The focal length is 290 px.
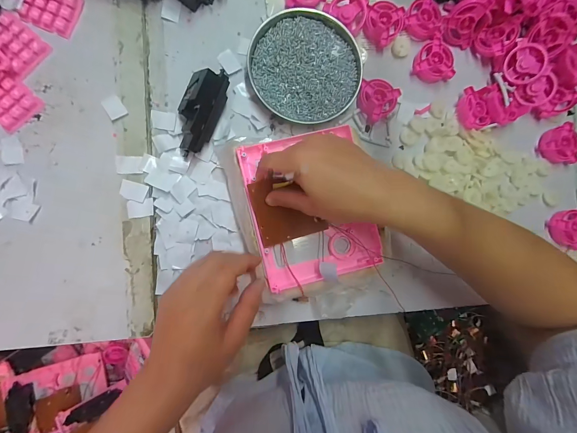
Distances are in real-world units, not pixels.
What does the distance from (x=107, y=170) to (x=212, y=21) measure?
222 millimetres

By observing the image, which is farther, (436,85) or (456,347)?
(456,347)

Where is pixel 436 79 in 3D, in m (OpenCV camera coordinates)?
(0.196, -0.181, 0.377)

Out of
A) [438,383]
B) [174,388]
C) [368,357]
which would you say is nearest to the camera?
[174,388]

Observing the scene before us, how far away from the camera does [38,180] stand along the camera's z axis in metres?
0.32

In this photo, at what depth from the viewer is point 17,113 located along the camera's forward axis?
1.029ft

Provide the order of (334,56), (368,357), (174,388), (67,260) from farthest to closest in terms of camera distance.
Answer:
(368,357) > (334,56) > (67,260) > (174,388)

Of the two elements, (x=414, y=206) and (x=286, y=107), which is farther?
(x=286, y=107)

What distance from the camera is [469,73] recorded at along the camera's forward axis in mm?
388

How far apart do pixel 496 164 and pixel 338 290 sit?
0.28 m

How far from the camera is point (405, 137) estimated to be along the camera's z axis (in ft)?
1.23

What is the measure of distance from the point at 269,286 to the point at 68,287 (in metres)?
0.22

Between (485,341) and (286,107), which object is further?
(485,341)

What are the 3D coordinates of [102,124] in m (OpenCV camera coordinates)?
(-0.212, -0.106, 0.326)

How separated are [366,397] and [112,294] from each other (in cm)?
28.7

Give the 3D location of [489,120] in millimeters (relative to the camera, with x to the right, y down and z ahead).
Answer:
(265, -126, 376)

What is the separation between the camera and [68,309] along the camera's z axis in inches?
12.47

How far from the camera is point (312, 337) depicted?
40.2 centimetres

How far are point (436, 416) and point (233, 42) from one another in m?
0.45

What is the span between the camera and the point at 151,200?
330mm

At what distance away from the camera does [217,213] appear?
13.55 inches

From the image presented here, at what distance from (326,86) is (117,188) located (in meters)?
0.28

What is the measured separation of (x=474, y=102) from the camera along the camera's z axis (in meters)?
0.37
